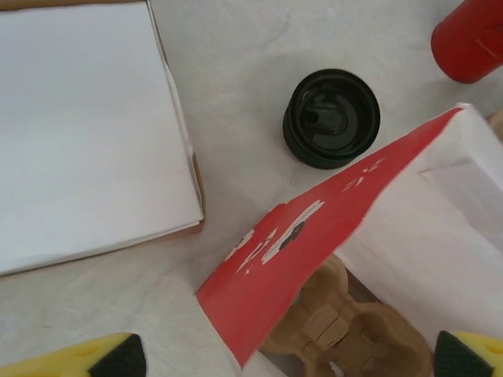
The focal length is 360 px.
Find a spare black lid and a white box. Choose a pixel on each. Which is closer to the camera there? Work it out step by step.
Spare black lid: pixel (331, 117), depth ≈ 35.5 cm
White box: pixel (82, 133), depth ≈ 27.9 cm
Comparison: 27.9 < 35.5
Closer to the camera: white box
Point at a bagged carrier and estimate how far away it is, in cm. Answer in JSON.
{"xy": [364, 347], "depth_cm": 35.3}
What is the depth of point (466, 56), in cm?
42.0
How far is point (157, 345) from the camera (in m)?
0.322
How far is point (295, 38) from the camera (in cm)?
40.5
